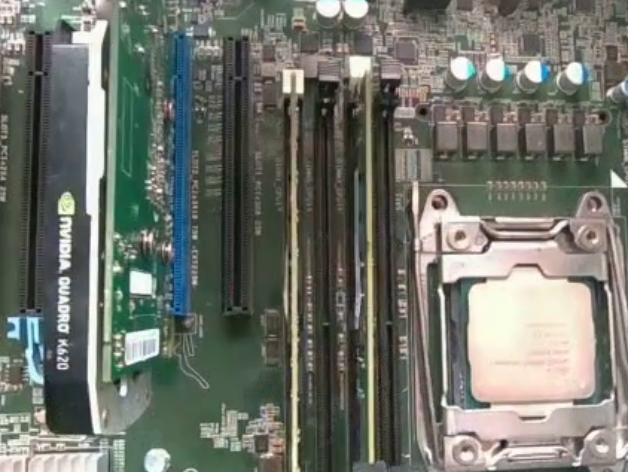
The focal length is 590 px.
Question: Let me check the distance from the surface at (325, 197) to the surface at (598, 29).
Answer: Roughly 5 inches.

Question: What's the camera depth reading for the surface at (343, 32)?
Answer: It's about 8 inches away.

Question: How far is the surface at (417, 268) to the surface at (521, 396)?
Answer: 2 inches or so.

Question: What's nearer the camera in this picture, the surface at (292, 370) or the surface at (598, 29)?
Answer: The surface at (292, 370), by the look of it.

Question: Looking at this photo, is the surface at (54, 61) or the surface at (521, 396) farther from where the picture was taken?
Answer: I'd go with the surface at (521, 396).

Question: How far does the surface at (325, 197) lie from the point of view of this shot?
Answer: About 8 inches.

